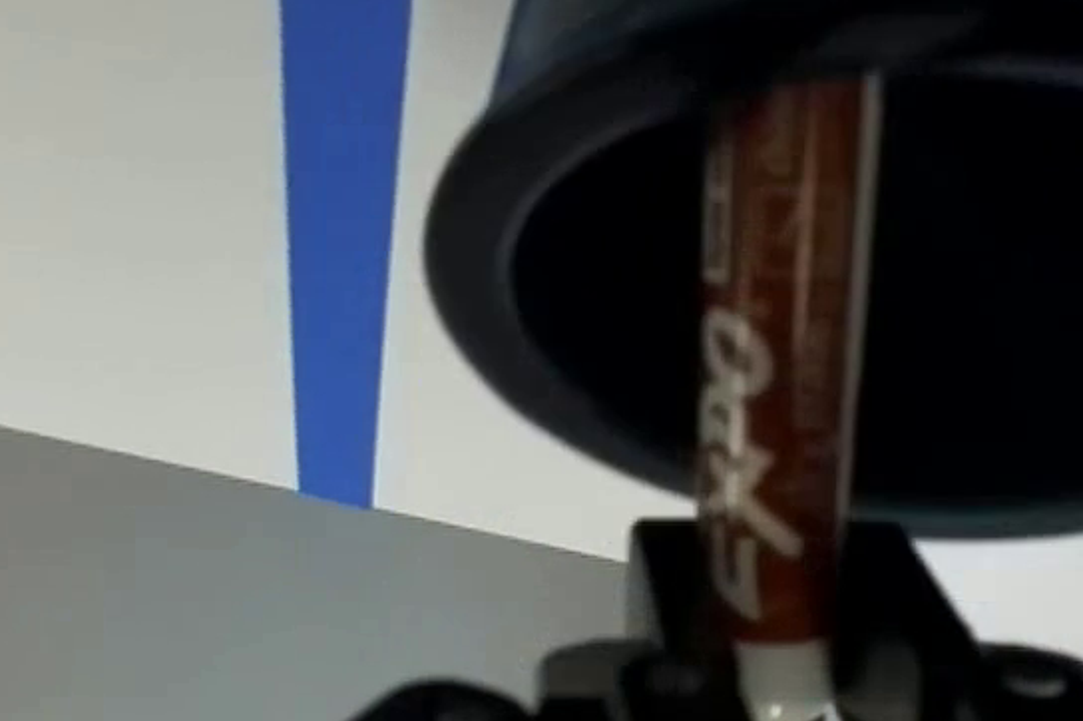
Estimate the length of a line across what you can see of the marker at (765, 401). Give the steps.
Actual size ~ 1.6 cm
Opposite edges: (699, 399), (854, 406)
Apparent size = sqrt((854 - 699)**2 + (406 - 399)**2) = 155 px
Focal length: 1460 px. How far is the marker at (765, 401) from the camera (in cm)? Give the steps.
Depth = focal length * actual size / apparent size = 1460 * 1.6 / 155 = 15.1 cm
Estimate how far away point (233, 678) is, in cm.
102.5
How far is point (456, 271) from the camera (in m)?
0.16
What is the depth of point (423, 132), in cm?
28.3
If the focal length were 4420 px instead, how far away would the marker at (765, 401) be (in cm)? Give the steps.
Depth = focal length * actual size / apparent size = 4420 * 1.6 / 155 = 45.6 cm
